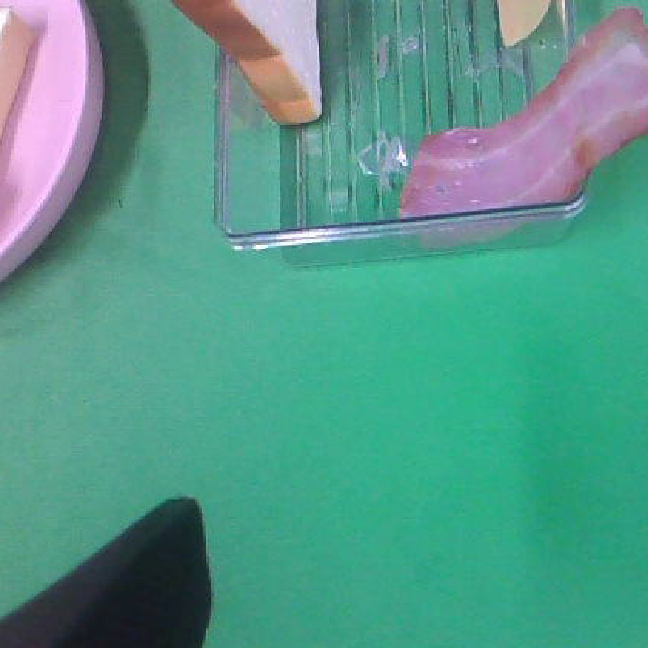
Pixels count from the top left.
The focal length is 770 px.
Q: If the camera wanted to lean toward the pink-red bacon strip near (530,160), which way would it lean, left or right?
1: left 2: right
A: 2
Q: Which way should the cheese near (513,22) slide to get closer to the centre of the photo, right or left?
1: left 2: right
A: 1
